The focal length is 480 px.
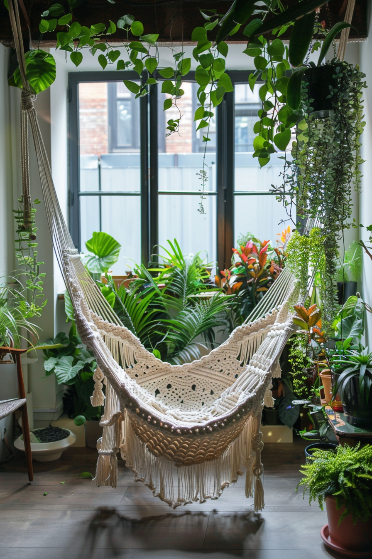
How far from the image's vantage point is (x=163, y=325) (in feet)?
8.47

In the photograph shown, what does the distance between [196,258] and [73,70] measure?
1364 mm

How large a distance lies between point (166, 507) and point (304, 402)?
0.70 m

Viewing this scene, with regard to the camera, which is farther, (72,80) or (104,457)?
(72,80)

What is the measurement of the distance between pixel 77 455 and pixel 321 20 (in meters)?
2.37

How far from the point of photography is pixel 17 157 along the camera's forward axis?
2.62 metres

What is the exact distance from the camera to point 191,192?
2.96 m

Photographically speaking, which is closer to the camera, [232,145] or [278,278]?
[278,278]

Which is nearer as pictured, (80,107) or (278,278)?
(278,278)

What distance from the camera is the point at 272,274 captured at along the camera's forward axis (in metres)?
2.69

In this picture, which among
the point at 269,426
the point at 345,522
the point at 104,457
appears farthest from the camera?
the point at 269,426

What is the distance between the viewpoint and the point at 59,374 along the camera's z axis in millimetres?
2473

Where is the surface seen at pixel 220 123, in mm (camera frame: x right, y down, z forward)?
(209, -953, 2963)

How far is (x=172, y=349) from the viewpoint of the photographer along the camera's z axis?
2629 millimetres

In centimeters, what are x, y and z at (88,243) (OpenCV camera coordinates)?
(-58, -21, 287)

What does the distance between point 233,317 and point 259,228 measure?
624mm

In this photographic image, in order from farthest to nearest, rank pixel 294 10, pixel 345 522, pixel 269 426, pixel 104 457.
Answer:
pixel 269 426
pixel 104 457
pixel 345 522
pixel 294 10

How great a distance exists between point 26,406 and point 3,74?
1.69 m

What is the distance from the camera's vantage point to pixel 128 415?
5.70 feet

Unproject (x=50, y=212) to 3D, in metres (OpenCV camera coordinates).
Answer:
(-0.49, -0.24, 1.76)

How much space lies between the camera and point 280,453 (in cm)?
243

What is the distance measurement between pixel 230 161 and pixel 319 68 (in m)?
1.45

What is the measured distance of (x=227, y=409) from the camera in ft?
6.25
